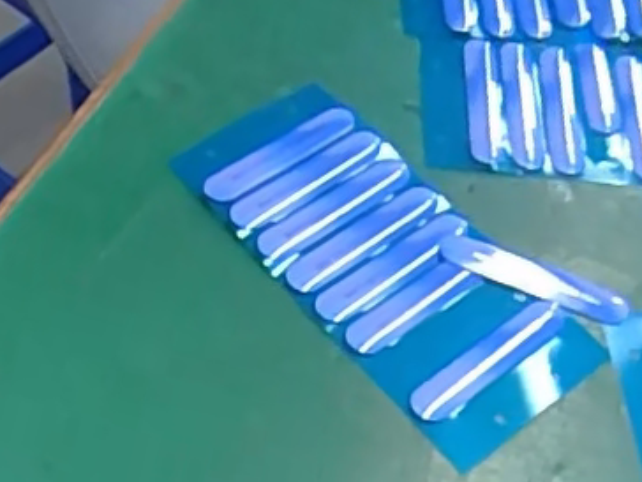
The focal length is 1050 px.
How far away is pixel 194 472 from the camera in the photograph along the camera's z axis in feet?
0.783

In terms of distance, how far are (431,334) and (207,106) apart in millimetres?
94

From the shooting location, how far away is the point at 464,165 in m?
0.307

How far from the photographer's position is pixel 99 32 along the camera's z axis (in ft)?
2.065

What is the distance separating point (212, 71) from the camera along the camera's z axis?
12.58 inches

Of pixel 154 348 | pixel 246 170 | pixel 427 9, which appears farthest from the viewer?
pixel 427 9

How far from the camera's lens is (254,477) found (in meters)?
0.239

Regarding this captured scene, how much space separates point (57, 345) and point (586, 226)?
0.148 metres

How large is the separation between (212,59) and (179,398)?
12.0cm

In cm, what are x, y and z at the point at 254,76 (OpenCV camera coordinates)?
(-2.0, -4.8, 31.8)

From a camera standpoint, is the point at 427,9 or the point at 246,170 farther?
the point at 427,9

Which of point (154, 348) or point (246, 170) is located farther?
point (246, 170)

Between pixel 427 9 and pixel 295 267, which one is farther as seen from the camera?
pixel 427 9

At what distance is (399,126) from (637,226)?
73mm

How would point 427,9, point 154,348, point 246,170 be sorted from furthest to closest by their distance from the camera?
point 427,9, point 246,170, point 154,348

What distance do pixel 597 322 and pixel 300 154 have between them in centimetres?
9.3

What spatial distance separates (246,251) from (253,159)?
1.21 inches

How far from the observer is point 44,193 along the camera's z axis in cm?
28.4

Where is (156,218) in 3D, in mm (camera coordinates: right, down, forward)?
(-45, -6, 283)

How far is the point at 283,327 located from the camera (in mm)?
266

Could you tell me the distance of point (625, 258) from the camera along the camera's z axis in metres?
0.289

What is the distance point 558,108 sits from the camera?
33.6cm

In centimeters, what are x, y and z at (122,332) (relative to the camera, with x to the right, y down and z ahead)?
(-4.9, 2.3, 25.5)
